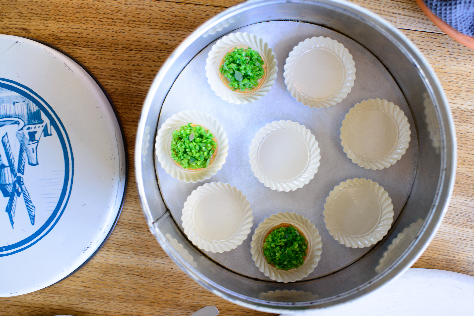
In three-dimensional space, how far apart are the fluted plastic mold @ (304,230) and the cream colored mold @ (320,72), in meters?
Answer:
Roughly 0.144 m.
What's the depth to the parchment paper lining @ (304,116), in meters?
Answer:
Roughly 0.285 m.
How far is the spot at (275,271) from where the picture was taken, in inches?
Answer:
Roughly 10.8 in.
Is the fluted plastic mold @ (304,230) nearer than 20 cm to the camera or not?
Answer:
No.
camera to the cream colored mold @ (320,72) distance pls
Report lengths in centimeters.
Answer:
Roughly 28.1 cm.
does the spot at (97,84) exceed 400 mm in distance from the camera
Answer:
No.
